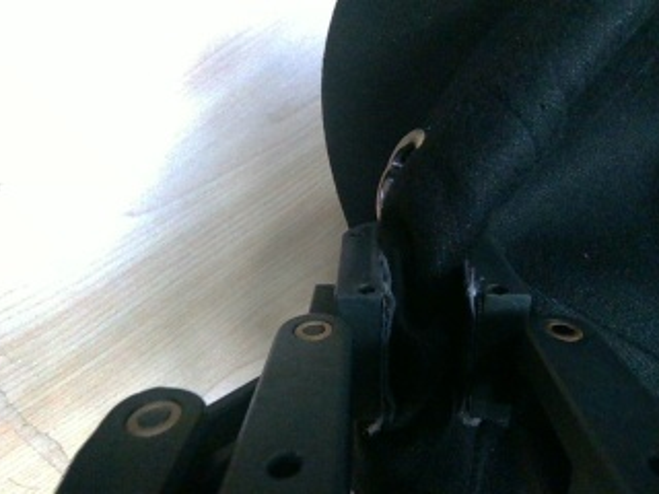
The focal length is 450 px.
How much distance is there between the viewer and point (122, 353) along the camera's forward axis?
0.785ft

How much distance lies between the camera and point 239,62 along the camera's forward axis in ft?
0.833

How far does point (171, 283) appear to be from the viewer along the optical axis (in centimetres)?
24.4

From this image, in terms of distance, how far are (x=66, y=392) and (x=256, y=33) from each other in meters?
0.213

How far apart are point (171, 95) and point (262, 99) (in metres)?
0.047

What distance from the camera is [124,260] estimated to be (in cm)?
24.0

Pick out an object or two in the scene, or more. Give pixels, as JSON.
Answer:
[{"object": "small metal eyelet", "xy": [394, 175]}]

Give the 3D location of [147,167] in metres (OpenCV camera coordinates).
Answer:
(-0.095, -0.042, 0.244)

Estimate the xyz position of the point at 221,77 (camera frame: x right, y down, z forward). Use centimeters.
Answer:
(-5.9, -9.4, 25.2)

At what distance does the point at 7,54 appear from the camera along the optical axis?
0.765ft

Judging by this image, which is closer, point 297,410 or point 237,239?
point 297,410

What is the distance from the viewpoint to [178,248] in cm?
24.5

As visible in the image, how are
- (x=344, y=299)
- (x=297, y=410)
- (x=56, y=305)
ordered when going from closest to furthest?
(x=297, y=410) < (x=344, y=299) < (x=56, y=305)

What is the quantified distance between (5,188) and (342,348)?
23.0 cm

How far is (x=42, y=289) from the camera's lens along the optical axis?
0.766 ft

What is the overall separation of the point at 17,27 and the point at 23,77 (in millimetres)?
24

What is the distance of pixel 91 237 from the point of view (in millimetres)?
238
